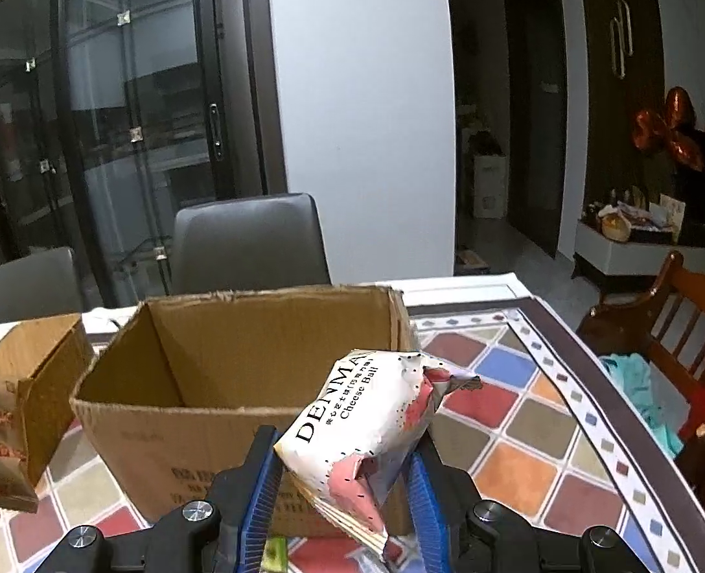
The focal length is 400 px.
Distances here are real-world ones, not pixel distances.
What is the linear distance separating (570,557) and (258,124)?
1433mm

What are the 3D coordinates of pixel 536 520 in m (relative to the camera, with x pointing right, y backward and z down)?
(0.158, -0.268, 0.192)

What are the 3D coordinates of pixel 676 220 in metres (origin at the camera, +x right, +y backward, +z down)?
(2.055, -1.901, -0.483)

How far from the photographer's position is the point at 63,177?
1397 millimetres

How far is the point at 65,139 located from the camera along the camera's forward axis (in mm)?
1299

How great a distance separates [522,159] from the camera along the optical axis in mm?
3095

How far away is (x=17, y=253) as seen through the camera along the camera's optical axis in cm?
154.4

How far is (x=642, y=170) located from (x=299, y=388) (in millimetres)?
2706

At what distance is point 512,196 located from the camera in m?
3.313

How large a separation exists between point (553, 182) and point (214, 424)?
117.88 inches

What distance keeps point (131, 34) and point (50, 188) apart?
2.599 ft

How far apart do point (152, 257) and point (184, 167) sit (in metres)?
0.432

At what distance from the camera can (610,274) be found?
6.419 ft

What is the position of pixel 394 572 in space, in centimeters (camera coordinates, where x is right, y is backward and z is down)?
(3.2, -23.2, 20.3)

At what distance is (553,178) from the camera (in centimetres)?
260.2

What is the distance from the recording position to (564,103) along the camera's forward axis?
2245 millimetres

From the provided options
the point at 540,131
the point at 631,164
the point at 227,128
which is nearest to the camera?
the point at 227,128

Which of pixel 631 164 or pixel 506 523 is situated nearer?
pixel 506 523

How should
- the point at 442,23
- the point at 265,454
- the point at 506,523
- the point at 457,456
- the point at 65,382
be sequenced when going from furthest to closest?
the point at 442,23 → the point at 65,382 → the point at 457,456 → the point at 265,454 → the point at 506,523

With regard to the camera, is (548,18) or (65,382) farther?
(548,18)

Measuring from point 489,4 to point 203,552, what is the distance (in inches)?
160.47

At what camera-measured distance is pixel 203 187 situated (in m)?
1.465

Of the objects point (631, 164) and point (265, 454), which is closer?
point (265, 454)
